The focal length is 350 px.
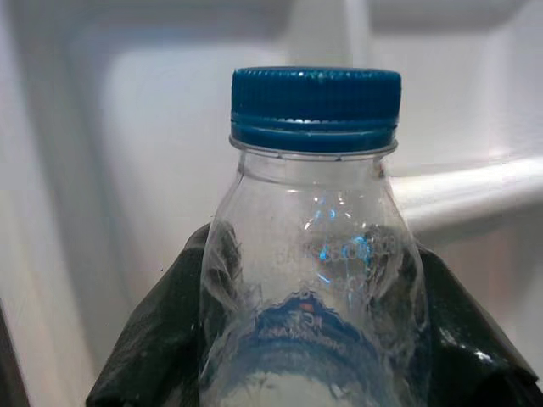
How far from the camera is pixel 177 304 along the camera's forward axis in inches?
2.52

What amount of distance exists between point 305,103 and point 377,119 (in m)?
0.013

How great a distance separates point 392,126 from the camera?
6.3 cm

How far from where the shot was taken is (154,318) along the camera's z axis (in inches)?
2.43

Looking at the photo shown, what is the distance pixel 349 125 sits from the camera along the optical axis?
58 mm

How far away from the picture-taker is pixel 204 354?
2.49 inches

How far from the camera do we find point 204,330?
6.4cm

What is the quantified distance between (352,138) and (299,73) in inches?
0.56

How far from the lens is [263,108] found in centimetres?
6.1

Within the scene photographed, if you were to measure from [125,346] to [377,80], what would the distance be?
0.062m

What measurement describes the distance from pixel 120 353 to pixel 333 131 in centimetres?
5.2

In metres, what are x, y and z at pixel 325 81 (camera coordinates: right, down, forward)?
(0.008, -0.020, 0.056)

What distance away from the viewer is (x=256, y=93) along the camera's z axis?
6.1 cm

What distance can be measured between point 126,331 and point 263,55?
0.136 meters

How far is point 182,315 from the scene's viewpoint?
6.3 cm

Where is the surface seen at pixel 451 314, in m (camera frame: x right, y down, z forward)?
(0.033, 0.020, 0.063)

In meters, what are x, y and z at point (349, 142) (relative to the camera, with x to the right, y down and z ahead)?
(0.013, -0.011, 0.060)
